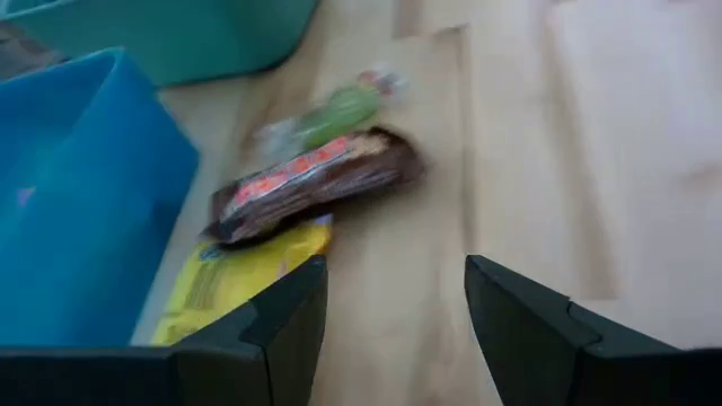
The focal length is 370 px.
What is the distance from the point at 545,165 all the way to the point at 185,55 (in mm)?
221

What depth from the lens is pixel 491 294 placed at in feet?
0.286

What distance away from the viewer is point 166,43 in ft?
0.730

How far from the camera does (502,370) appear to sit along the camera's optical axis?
0.273 ft

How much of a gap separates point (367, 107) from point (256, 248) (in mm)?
89

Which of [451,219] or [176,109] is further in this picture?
[176,109]

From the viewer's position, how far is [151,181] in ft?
0.600

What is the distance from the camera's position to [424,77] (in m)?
0.192

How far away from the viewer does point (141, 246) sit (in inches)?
6.94

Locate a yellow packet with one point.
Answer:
(243, 276)

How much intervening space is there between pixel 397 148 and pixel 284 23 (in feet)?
0.431

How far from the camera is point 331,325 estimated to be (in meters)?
0.141

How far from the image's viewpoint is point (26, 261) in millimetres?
128

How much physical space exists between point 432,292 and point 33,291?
0.474 feet

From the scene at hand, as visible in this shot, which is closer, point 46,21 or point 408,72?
point 408,72

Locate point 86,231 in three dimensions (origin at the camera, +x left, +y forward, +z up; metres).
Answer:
(0.115, 0.149, -0.010)

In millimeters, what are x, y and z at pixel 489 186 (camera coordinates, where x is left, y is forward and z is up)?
(-51, 148, 8)

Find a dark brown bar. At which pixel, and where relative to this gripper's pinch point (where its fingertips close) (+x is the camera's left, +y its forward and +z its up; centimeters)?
[315,185], offset (3.0, 3.9, 2.8)

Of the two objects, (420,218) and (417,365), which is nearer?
(417,365)
